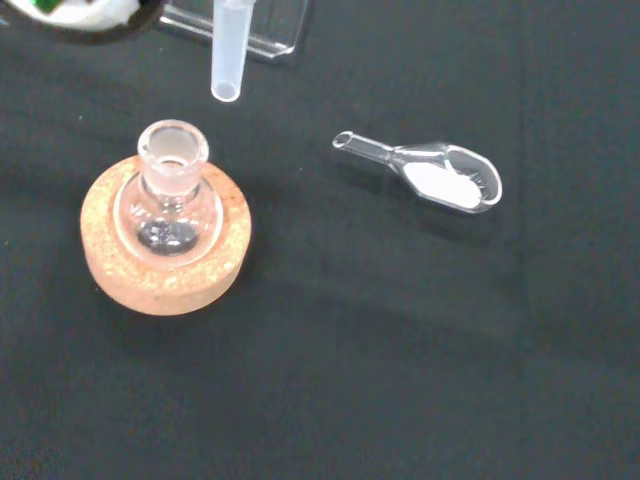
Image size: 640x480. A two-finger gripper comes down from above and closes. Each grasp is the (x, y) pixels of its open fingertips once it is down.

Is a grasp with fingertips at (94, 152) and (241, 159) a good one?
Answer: Yes

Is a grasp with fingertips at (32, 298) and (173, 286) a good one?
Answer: No

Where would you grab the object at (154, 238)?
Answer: [[86, 159], [244, 159]]

